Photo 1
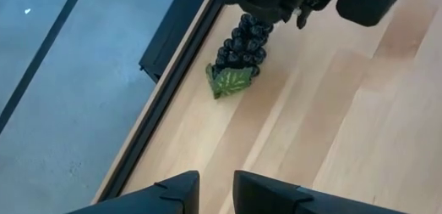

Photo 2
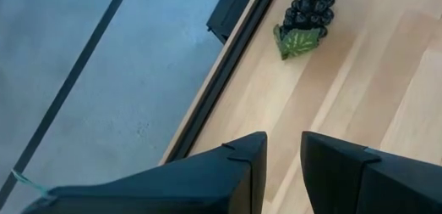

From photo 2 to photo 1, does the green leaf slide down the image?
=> yes
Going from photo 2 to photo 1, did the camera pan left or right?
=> right
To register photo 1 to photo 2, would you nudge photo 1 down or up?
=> up
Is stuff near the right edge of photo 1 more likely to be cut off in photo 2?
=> yes
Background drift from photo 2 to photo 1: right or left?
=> left
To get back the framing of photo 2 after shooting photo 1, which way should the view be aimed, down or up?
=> down
